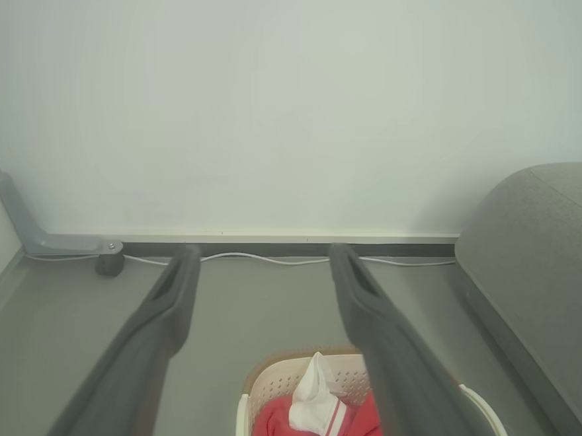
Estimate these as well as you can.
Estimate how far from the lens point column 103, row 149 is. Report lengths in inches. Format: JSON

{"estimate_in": 23.3}

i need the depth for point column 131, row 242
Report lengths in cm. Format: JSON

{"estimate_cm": 72.6}

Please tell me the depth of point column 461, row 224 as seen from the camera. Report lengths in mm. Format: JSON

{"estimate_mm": 835}

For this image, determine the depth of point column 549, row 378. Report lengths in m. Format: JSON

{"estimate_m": 0.489}

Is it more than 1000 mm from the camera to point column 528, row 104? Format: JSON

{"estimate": false}

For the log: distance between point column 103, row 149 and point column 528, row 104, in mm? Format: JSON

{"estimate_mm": 826}

